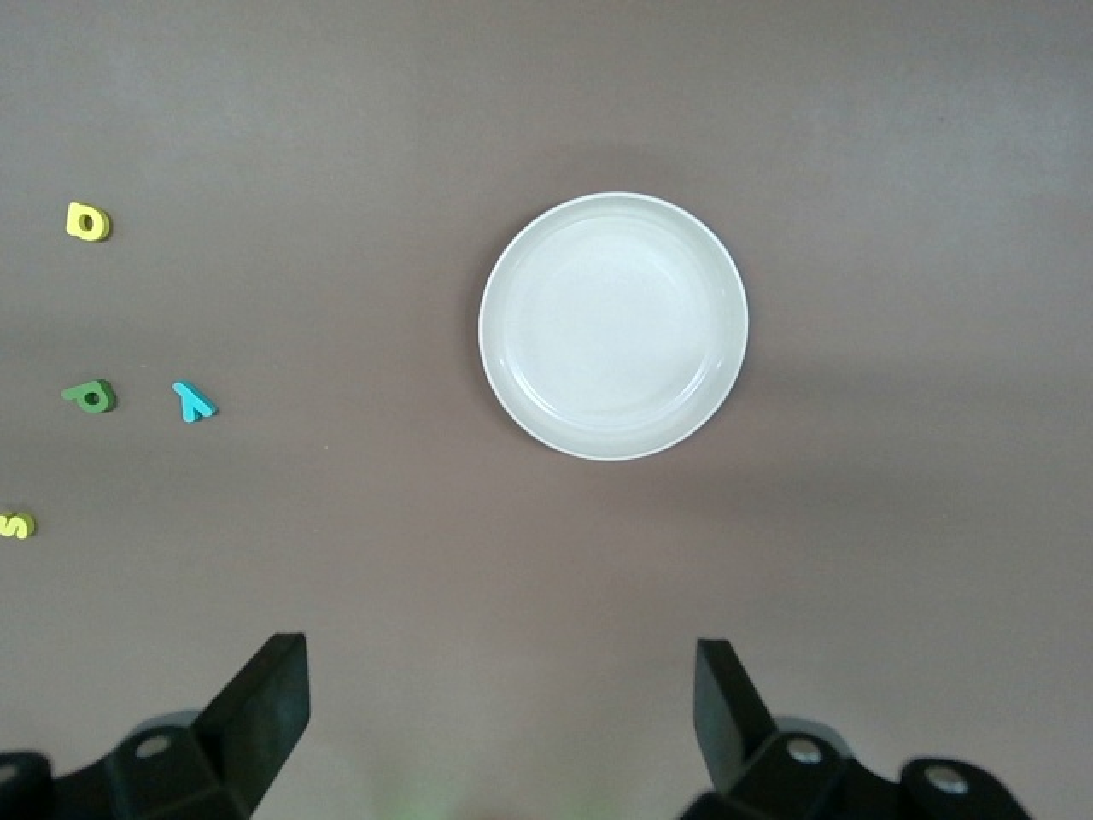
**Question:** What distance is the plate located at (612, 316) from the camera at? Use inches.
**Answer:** Depth: 19.7 in.

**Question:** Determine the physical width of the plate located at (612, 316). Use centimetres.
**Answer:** About 19.7 cm, judging by the image.

